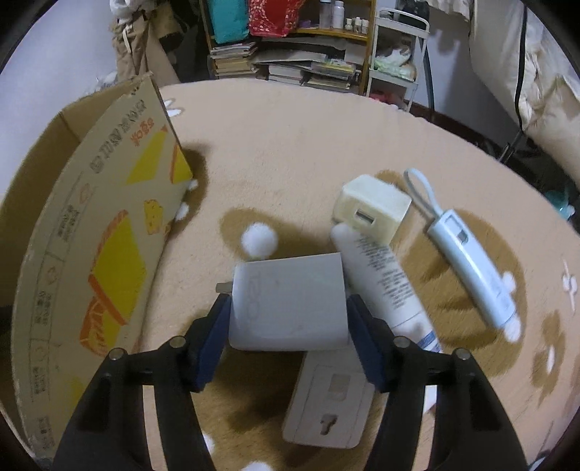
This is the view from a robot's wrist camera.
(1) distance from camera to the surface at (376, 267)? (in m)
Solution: 0.130 m
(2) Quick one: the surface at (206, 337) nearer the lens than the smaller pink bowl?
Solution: Smaller pink bowl not visible
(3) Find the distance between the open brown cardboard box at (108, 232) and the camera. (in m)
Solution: 0.095 m
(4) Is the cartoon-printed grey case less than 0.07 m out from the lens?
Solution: Not visible
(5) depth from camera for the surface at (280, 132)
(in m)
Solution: 0.217 m
